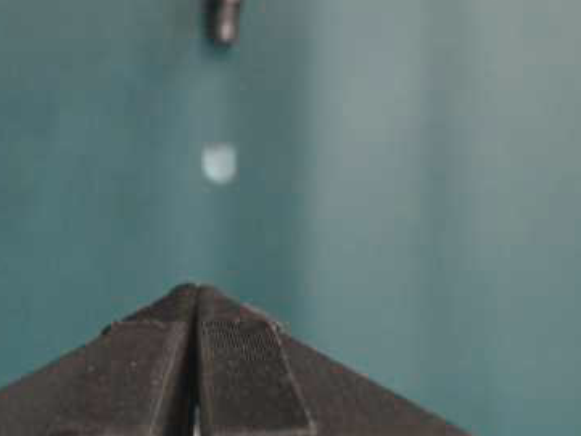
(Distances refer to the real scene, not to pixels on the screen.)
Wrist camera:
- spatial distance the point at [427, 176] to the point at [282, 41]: 0.069 metres
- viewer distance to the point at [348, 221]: 0.330 metres
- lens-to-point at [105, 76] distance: 0.341 metres
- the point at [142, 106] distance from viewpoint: 0.337 metres
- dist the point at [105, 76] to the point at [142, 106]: 0.017 metres
